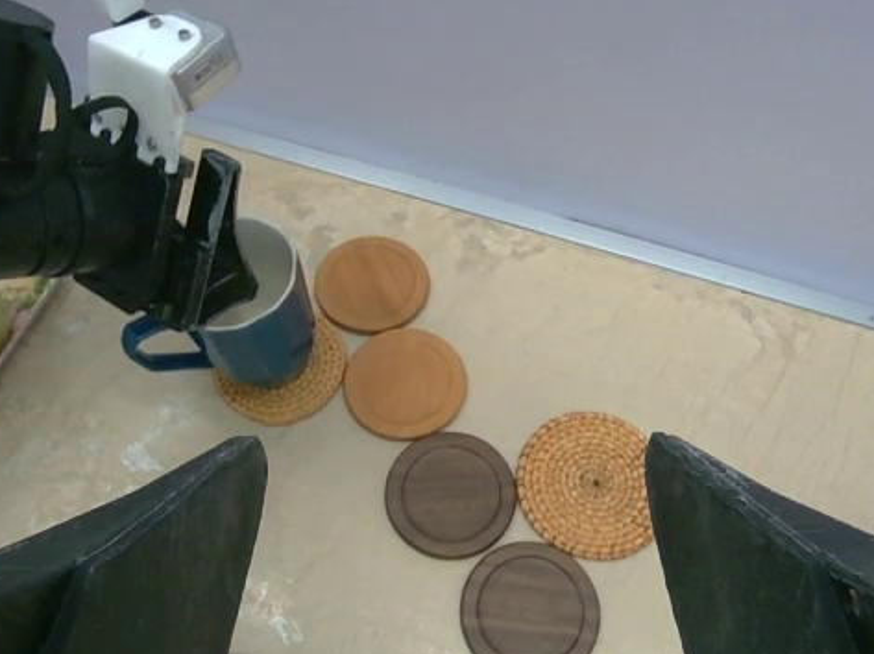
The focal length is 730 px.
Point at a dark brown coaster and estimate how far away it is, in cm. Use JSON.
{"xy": [529, 601], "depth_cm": 47.2}
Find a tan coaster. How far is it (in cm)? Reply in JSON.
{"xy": [582, 490], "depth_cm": 50.8}
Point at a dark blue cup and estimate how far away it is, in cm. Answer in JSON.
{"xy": [257, 342], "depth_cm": 45.2}
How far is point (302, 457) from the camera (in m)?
0.516
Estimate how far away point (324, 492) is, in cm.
50.5
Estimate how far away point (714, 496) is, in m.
0.109
